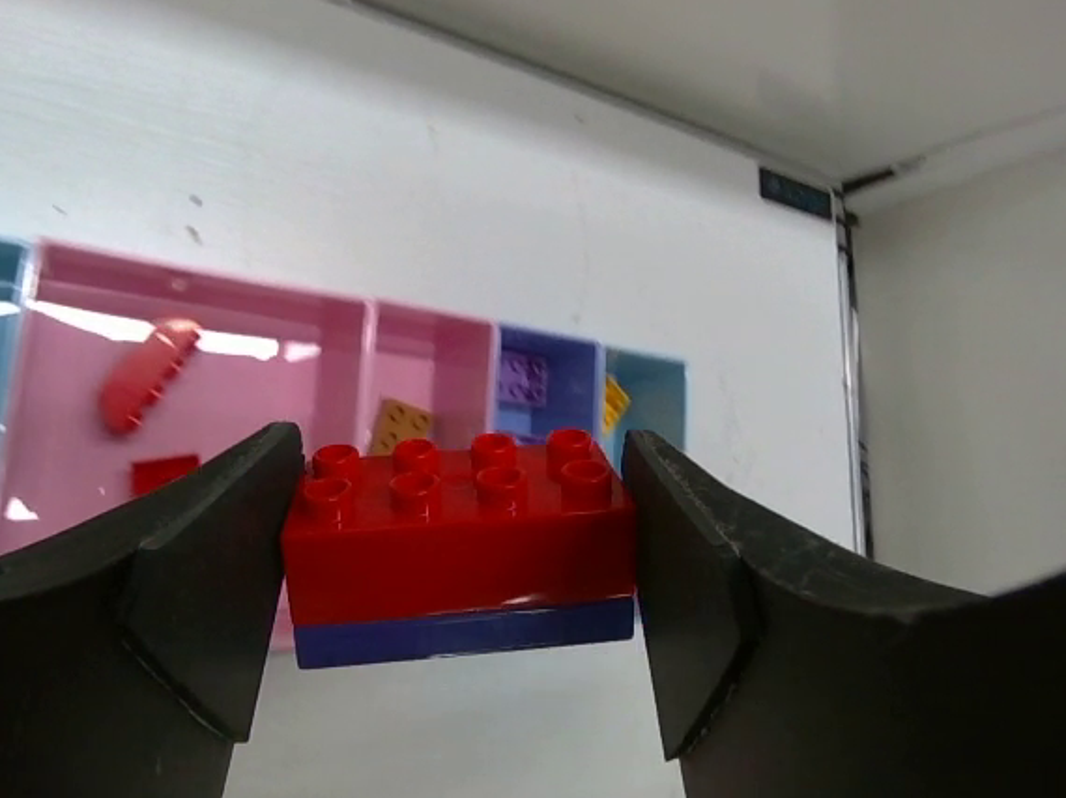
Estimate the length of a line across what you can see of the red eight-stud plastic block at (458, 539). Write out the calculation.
True span: about 3.2 cm
Opposite edges: (452, 451), (464, 610)
Span in the image = sqrt((464 - 452)^2 + (610 - 451)^2) = 159 px
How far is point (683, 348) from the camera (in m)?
0.589
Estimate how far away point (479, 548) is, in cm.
13.2
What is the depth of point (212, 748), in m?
0.101
